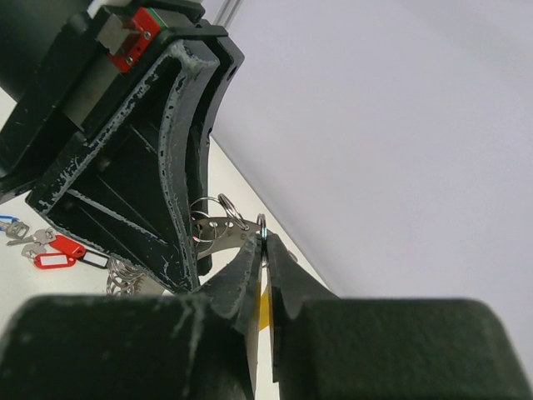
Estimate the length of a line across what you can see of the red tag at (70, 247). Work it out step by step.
Actual span ≈ 4.2 cm
Edges: (55, 240), (84, 254)
Span in pixels = √((84 − 55)² + (254 − 240)²) = 32 px
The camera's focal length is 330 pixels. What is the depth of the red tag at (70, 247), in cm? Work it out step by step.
Distance = focal length × actual span / span in pixels = 330 × 4.2 / 32 = 43.3 cm
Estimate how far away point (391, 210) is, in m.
0.672
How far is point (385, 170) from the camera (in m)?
0.669
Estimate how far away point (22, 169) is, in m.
0.124
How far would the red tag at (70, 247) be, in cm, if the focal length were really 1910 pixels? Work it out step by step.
Distance = focal length × actual span / span in pixels = 1910 × 4.2 / 32 = 250.7 cm
